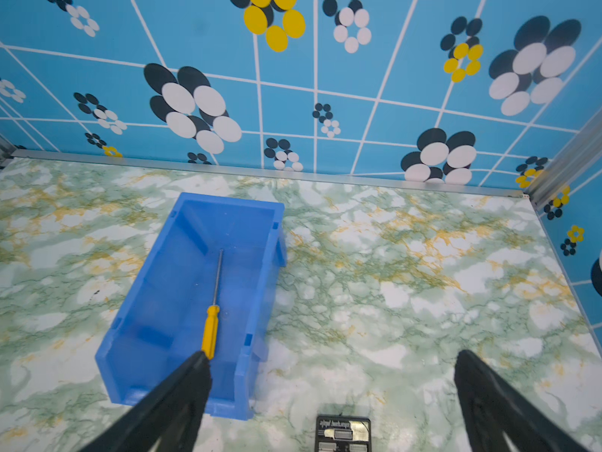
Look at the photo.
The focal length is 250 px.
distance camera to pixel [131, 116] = 51 centimeters
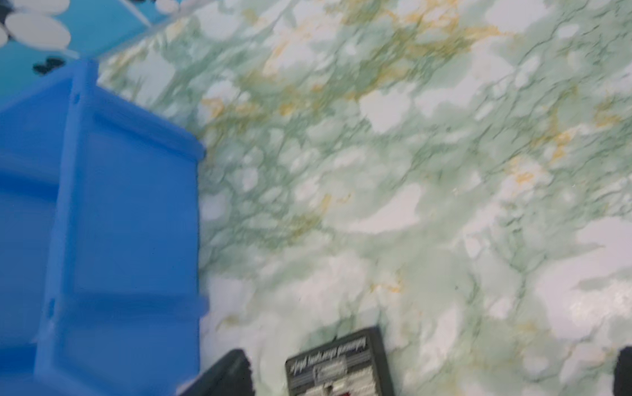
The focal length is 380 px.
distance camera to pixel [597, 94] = 23 centimeters
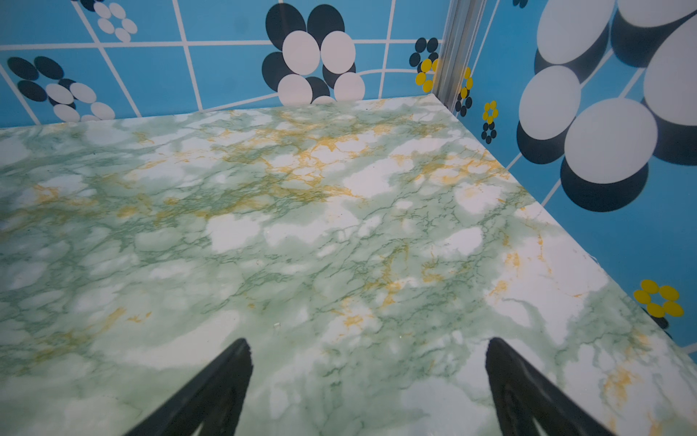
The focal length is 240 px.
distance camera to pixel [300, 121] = 36 centimeters
